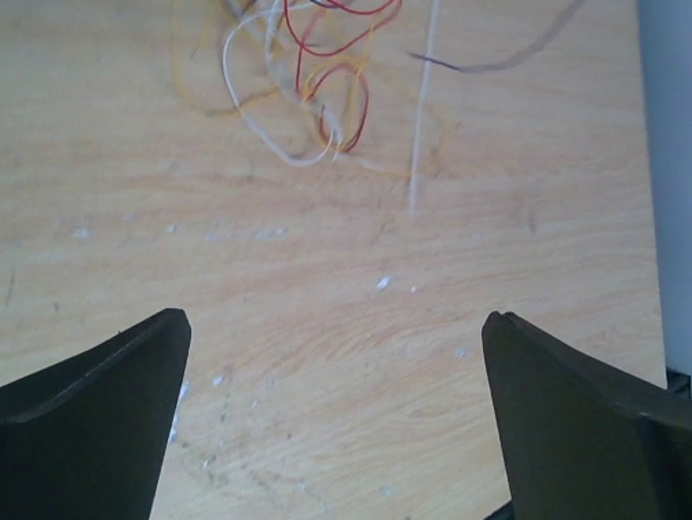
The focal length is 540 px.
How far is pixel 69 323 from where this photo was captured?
0.293 metres

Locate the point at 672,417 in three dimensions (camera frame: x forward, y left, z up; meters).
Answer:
(0.074, -0.045, -0.022)

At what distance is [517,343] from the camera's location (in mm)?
120

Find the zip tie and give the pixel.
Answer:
(425, 84)

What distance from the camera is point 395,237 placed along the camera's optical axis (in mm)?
453

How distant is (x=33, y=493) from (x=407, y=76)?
44.7cm

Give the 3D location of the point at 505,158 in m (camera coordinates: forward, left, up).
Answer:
(0.552, -0.161, 0.102)

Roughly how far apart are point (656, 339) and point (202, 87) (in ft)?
2.352

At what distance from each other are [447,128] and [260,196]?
21.1cm

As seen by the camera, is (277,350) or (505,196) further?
(505,196)

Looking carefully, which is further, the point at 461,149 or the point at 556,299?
the point at 556,299

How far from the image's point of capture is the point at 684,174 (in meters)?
0.800

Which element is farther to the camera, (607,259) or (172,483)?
(607,259)

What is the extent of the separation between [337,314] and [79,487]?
1.079 feet

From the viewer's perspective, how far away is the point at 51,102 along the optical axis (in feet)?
0.953

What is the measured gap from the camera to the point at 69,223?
29.4 centimetres

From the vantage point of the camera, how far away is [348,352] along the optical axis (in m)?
0.418

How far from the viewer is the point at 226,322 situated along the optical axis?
354mm
